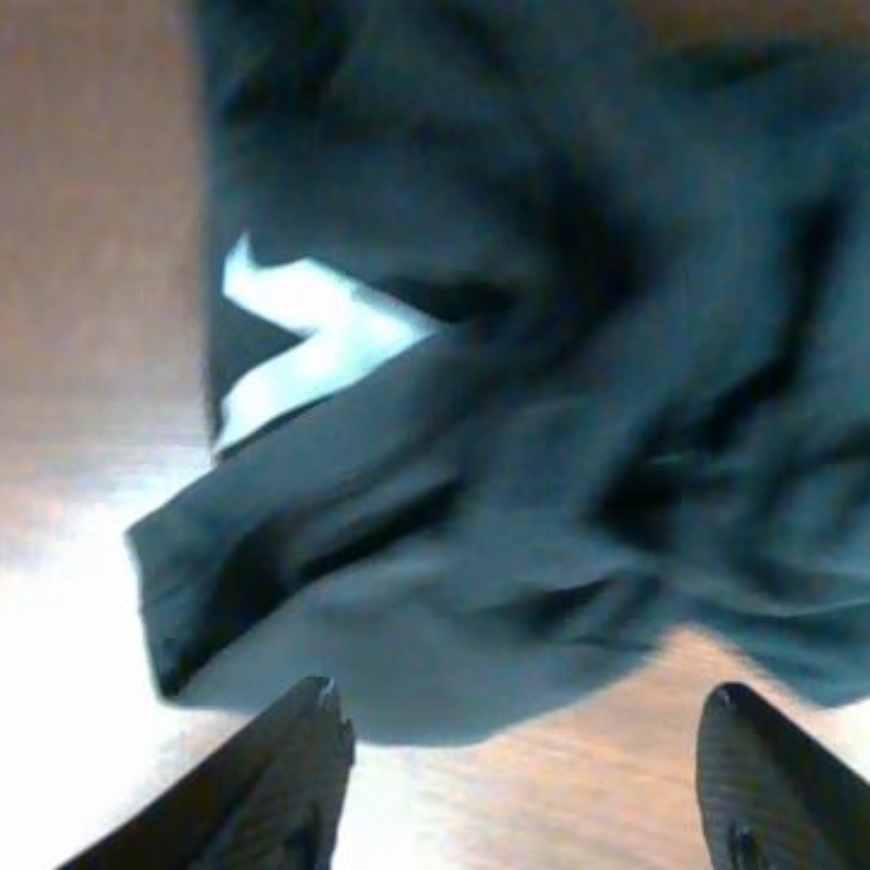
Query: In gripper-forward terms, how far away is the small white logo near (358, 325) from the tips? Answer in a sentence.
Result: The forward distance from the fingertips along the gripper's axis to the small white logo near (358, 325) is 4.7 inches.
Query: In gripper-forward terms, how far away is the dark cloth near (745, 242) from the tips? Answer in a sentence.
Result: The forward distance from the fingertips along the gripper's axis to the dark cloth near (745, 242) is 4.7 inches.
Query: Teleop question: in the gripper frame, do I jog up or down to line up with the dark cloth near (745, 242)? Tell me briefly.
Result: It's up in the gripper's frame.
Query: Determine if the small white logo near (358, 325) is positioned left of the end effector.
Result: yes
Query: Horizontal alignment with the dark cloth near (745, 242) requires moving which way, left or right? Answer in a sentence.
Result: To bring the tool in line with the dark cloth near (745, 242), nudge it right.
